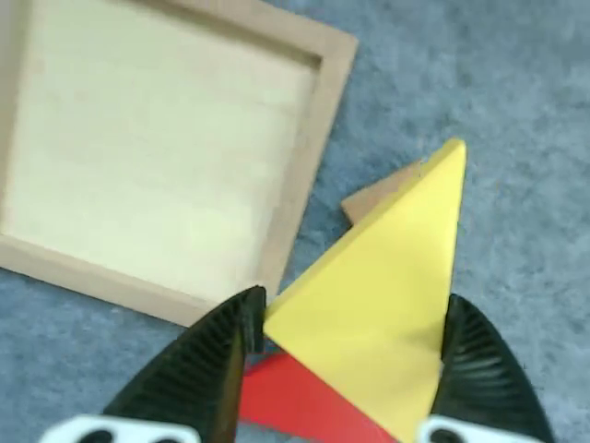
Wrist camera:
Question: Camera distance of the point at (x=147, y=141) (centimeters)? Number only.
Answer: 15.5

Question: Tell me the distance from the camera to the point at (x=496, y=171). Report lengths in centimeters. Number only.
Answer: 15.6

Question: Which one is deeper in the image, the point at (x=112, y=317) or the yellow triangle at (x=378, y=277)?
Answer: point at (x=112, y=317)

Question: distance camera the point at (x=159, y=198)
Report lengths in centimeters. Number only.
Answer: 16.0

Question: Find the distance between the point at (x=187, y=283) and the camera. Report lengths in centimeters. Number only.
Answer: 16.6

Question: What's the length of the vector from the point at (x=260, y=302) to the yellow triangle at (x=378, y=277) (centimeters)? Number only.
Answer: 3.4

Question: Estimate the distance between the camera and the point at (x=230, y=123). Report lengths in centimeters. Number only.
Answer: 15.3

